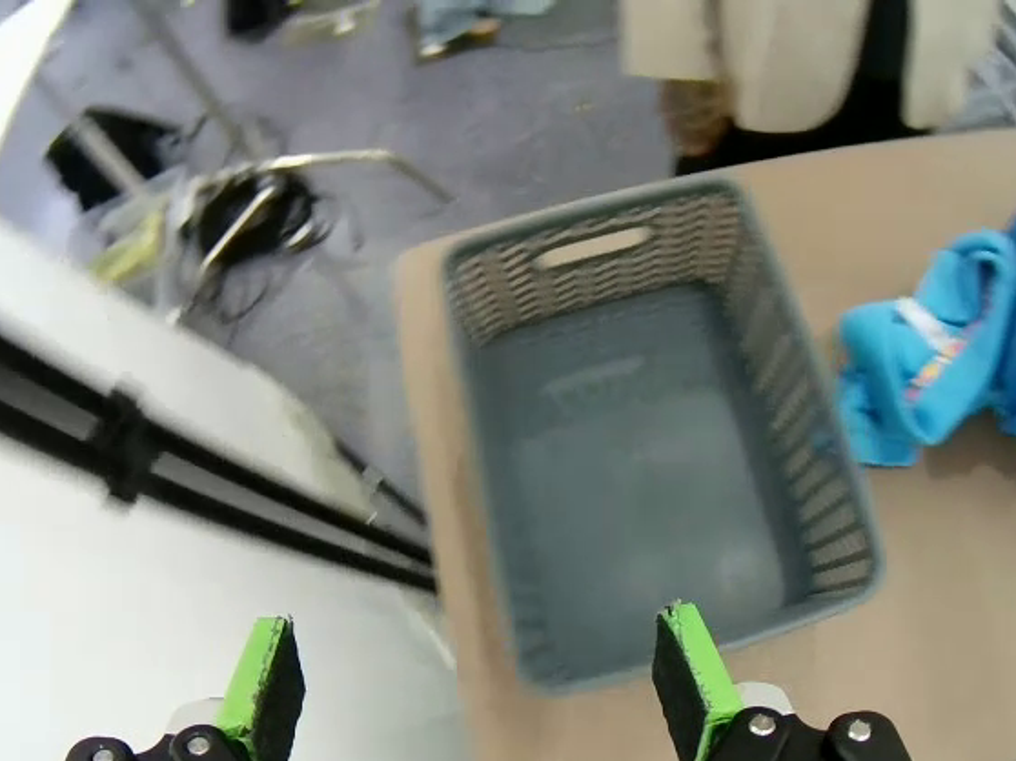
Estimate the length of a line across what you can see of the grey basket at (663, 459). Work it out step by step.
Actual span: about 30.5 cm
Edge pixels: (585, 201), (699, 607)
Span in the image = sqrt((699 - 585)^2 + (607 - 201)^2) = 422 px
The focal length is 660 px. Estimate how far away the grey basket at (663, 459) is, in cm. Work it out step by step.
Distance = focal length * actual span / span in the image = 660 * 30.5 / 422 = 47.7 cm
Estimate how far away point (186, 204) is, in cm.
178.2
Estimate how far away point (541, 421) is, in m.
0.529
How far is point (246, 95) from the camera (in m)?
2.052
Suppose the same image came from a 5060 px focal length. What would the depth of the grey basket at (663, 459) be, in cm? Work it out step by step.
Distance = focal length * actual span / span in the image = 5060 * 30.5 / 422 = 365.7 cm
